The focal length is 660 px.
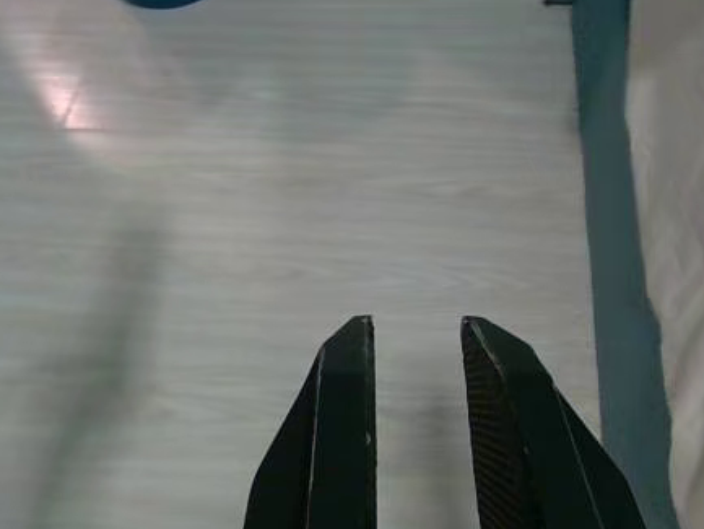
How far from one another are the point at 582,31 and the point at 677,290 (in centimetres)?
50.9

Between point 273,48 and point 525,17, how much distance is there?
1.298ft

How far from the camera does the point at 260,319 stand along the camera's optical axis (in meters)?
0.802

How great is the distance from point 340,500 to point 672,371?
513 mm

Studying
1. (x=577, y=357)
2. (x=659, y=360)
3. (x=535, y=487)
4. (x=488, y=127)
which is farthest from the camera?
(x=488, y=127)

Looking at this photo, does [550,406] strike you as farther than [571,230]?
No

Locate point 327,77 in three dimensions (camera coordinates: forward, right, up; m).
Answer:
(0.974, -0.036, 0.276)

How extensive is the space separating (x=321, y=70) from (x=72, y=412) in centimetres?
57.4

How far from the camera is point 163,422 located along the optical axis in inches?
30.25

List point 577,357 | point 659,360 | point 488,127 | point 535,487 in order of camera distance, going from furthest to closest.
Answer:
point 488,127, point 577,357, point 659,360, point 535,487

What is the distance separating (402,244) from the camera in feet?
2.728

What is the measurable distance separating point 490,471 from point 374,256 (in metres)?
0.741

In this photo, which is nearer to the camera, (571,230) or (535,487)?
(535,487)

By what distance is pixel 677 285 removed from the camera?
1.745ft

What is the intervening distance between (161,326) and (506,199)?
462mm

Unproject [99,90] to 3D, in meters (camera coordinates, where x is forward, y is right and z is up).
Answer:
(0.984, -0.373, 0.258)

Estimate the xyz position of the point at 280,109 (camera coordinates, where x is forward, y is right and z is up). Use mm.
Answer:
(948, -102, 221)

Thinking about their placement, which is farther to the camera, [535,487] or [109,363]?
[109,363]

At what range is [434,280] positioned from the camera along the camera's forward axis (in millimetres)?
807

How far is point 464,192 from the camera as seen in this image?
0.863 meters

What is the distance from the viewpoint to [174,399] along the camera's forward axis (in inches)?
30.59

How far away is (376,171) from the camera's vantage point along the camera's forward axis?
2.906 feet

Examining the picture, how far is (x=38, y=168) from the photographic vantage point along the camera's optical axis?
0.919 m
